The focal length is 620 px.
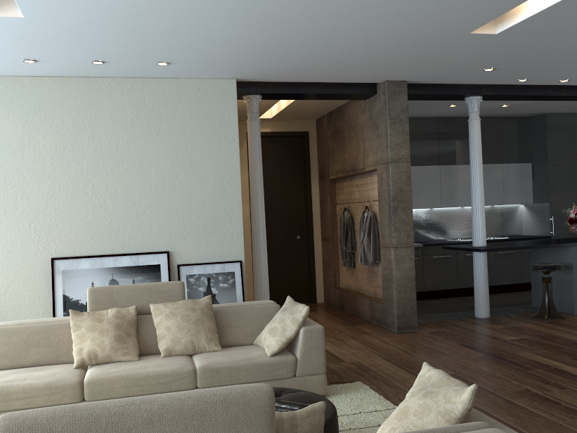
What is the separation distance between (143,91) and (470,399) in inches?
207

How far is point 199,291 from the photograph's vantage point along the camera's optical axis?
6.73 m

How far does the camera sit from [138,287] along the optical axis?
5217mm

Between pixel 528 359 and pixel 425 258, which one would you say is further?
pixel 425 258

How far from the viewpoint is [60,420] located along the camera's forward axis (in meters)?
1.74

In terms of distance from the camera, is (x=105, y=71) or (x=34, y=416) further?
(x=105, y=71)

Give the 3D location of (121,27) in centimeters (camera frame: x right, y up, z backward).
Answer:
(-132, 148, -496)

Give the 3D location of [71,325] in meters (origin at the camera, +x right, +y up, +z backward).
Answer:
(-1.69, -0.85, -4.89)

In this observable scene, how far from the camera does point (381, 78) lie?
23.7ft

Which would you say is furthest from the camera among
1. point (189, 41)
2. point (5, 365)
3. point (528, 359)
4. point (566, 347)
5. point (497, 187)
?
point (497, 187)

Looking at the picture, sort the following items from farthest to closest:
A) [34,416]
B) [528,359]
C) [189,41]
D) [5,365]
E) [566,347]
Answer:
[566,347] > [528,359] > [189,41] > [5,365] > [34,416]

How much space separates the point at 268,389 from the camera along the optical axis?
1.90 meters

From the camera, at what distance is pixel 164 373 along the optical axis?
454cm

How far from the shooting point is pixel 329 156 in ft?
31.3

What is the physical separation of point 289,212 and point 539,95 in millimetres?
4127

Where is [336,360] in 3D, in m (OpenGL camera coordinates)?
(0.47, -1.43, -6.14)

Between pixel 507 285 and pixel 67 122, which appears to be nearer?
pixel 67 122

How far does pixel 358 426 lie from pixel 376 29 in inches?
126

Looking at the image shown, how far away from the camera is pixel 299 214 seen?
10193 millimetres

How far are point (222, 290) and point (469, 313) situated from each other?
3.65m

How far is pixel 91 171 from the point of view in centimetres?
655

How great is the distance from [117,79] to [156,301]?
105 inches

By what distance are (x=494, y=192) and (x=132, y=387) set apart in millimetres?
7947
